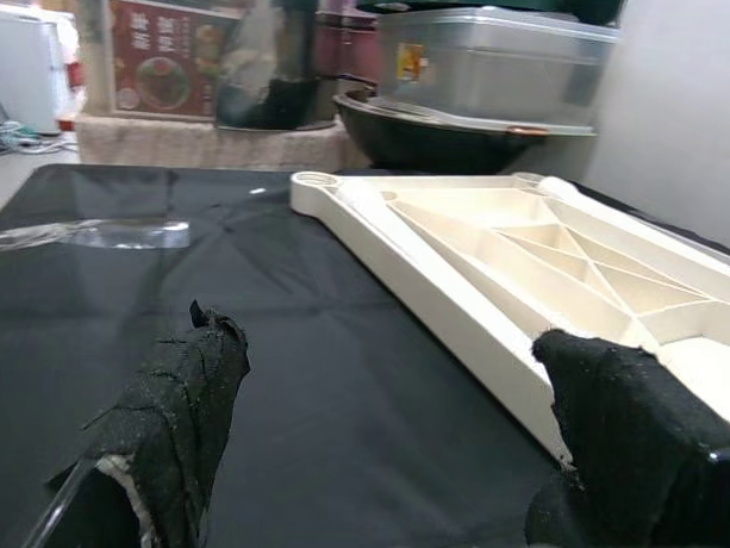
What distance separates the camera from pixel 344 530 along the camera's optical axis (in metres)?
0.187

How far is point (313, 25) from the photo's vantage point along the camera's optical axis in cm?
87.7

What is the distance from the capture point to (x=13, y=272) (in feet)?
1.043

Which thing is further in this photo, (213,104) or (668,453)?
(213,104)

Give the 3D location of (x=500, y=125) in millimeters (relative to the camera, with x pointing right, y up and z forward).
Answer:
(178, 195, 638)

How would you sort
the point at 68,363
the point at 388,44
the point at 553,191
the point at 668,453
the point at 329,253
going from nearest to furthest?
the point at 668,453 < the point at 68,363 < the point at 329,253 < the point at 553,191 < the point at 388,44

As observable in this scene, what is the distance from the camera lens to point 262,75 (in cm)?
84.3

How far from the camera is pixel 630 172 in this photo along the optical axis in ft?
2.240

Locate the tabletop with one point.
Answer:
(503, 268)

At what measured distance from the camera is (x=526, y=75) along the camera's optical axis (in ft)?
2.128

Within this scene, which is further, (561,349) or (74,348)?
(74,348)

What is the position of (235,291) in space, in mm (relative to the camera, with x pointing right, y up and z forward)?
(-90, -12, 338)

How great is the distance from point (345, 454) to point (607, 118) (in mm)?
681

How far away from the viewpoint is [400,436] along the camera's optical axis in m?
0.237

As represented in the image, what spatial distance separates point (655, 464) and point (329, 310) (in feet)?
0.897

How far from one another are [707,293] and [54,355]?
1.555 ft

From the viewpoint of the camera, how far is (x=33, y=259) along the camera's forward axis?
1.103ft

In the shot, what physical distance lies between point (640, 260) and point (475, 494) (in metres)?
0.338
